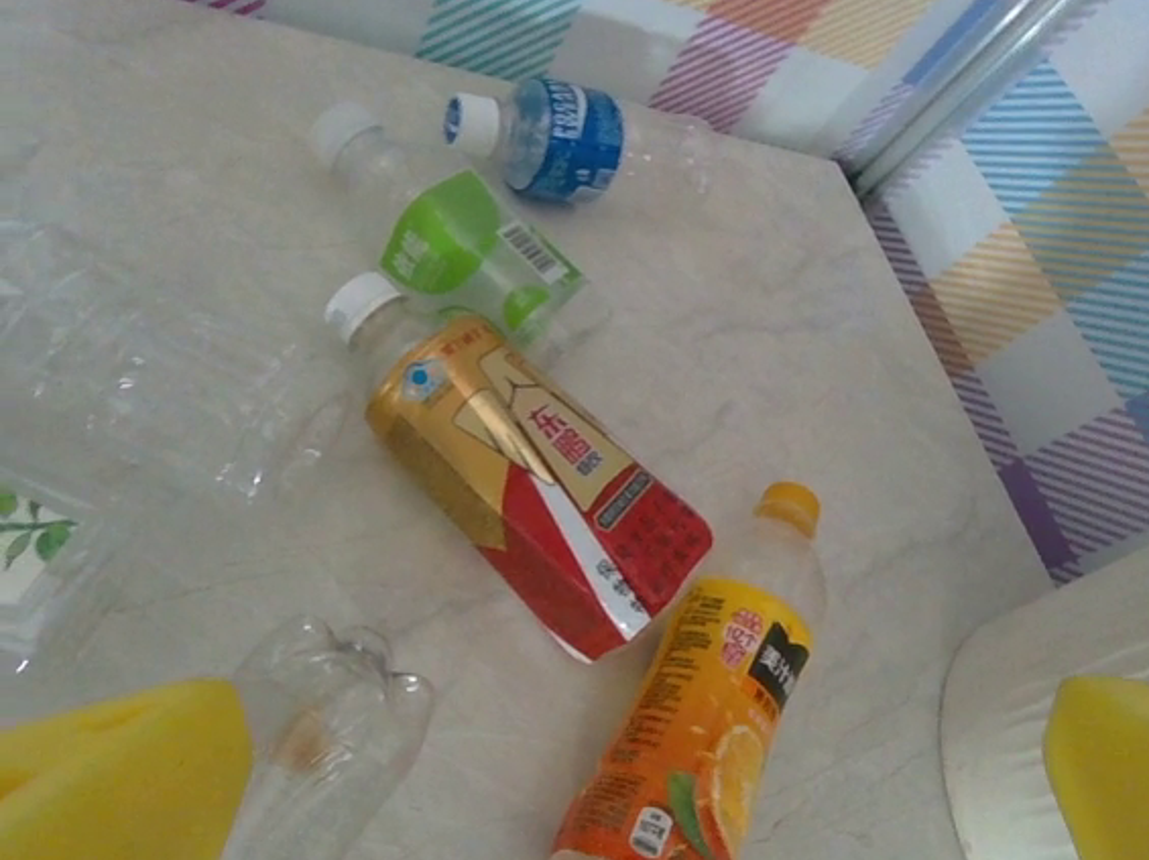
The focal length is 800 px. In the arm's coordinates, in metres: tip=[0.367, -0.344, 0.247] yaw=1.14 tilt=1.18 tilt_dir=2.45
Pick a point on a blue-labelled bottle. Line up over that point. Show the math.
Blue-labelled bottle: pixel (562, 143)
Where the gripper would land: below the image
Offset right in the image ≈ 0.046 m
Offset up in the image ≈ 0.347 m
Image right, in the arm's axes = (cos(yaw), sin(yaw)) = (cos(1.14), sin(1.14)) = (0.418, 0.909)
Image up, in the arm's axes = (-sin(yaw), cos(yaw)) = (-0.909, 0.418)
Move = offset right * image right + offset up * image up = 0.046 * (0.418, 0.909) + 0.347 * (-0.909, 0.418) = (-0.296, 0.187) m
New position = tip + move = (0.367, -0.344) + (-0.296, 0.187) = (0.071, -0.157) m
Length of the move = sqrt((-0.296)^2 + 0.187^2) = 0.350 m
Already lined up (within 0.02 m)? 0.350 >= 0.02, so no
